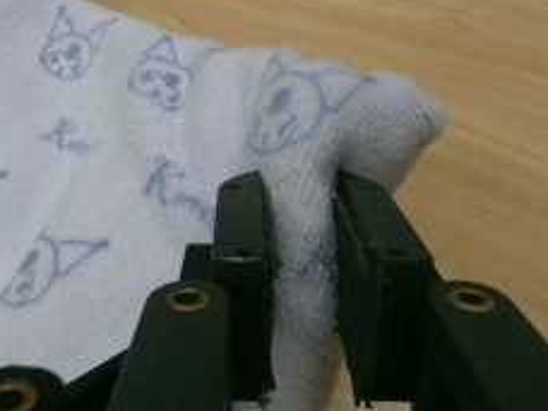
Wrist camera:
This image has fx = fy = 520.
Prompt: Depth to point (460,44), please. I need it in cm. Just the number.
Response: 24.9

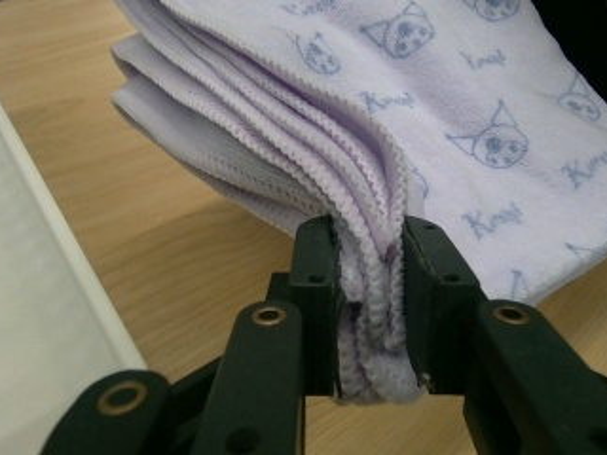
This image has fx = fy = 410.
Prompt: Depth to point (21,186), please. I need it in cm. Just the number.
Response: 26.5

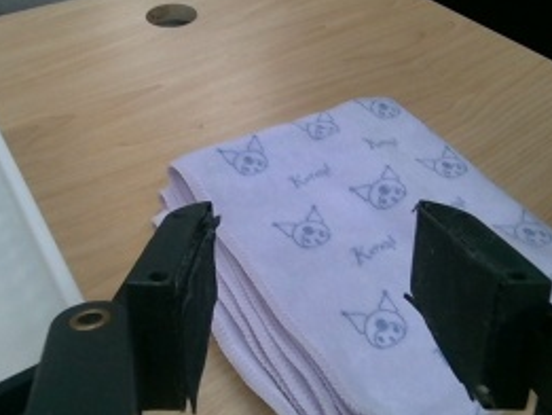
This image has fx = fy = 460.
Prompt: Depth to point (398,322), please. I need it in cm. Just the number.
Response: 21.0

